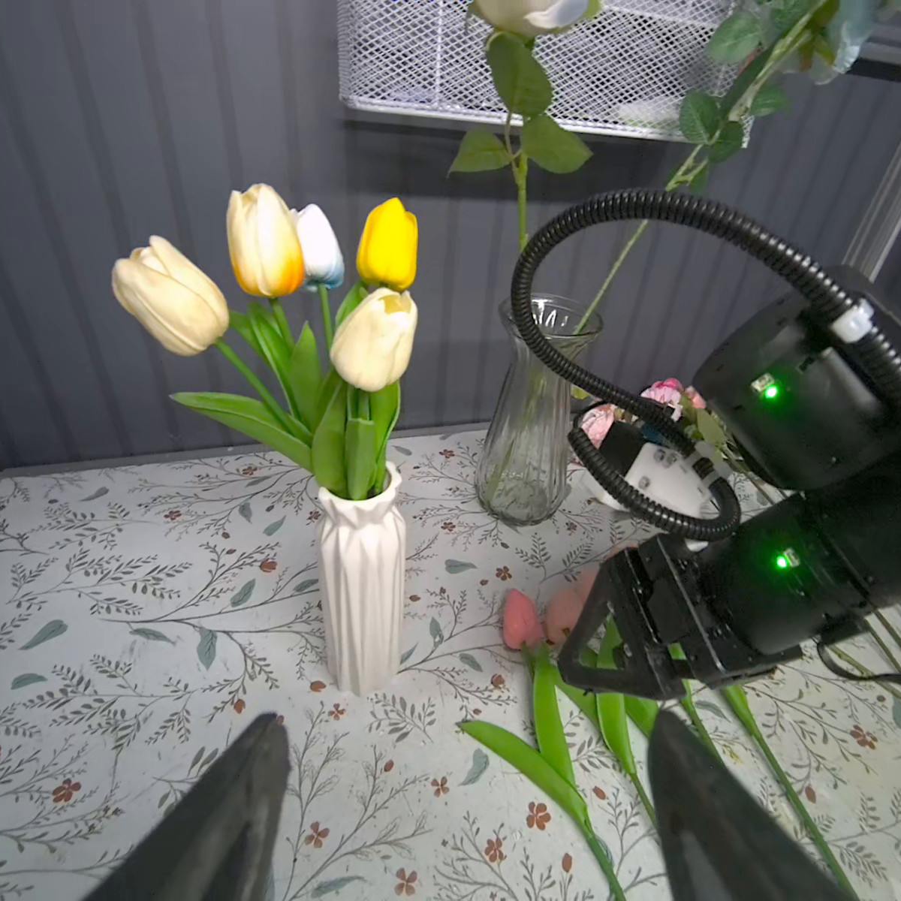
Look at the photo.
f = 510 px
> Is the white ribbed vase @ (360, 527) leftward or rightward of the gripper?
Left.
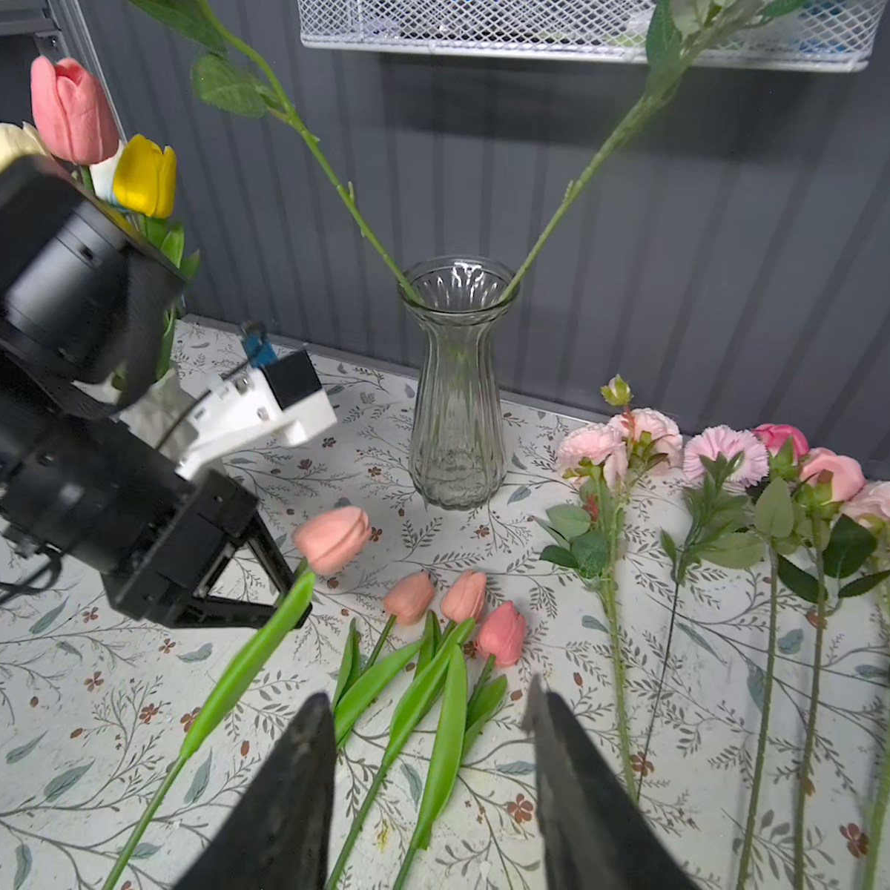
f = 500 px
> Is the yellow tulip @ (146, 171) leftward or rightward of the gripper?
Left.
